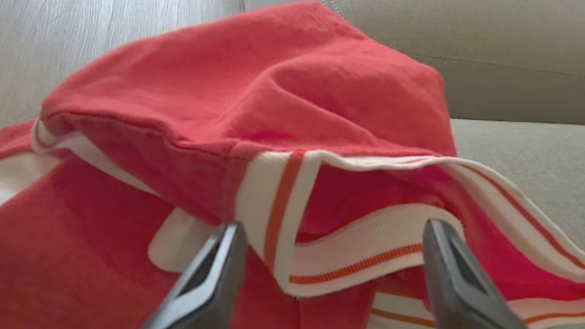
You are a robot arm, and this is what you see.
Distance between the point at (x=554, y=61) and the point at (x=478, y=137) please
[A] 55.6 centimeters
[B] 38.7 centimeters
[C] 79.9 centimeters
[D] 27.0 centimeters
D
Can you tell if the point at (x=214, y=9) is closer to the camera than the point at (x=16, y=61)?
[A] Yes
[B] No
B
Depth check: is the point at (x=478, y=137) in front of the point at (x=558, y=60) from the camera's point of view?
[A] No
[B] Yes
B
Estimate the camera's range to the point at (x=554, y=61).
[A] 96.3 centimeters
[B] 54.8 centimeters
B
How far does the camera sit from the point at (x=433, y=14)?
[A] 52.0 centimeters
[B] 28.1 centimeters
A
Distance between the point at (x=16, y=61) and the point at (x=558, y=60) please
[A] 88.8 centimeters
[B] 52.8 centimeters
A
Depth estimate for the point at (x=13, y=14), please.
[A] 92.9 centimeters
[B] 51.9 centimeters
A
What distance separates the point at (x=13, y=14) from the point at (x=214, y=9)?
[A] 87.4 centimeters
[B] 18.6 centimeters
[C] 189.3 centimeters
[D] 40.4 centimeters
D
